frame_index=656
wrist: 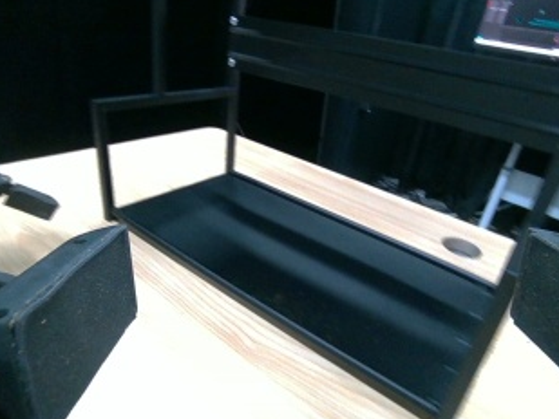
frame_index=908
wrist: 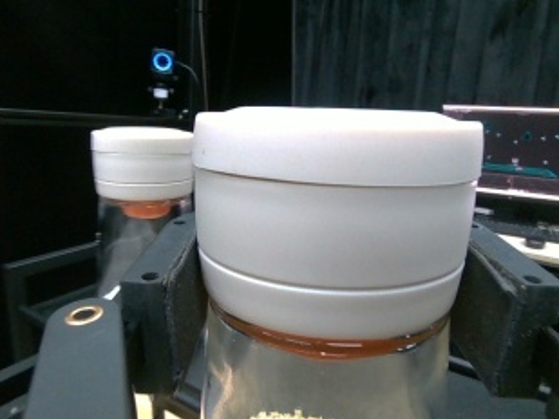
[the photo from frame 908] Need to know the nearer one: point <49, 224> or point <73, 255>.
point <73, 255>

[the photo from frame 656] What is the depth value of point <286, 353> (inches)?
11.6 inches

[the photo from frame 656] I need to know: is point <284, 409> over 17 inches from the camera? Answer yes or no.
no

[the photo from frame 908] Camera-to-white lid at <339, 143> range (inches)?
2.3 inches

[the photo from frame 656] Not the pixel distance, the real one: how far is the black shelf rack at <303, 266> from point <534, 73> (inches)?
9.5 inches

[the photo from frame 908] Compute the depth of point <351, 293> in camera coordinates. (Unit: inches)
2.5 inches

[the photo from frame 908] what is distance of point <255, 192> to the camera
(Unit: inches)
2.5 inches

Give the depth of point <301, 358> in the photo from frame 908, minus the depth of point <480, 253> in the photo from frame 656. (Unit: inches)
-15.8 inches

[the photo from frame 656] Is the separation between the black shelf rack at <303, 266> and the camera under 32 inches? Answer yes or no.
yes

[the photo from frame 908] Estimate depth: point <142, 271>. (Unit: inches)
2.9 inches

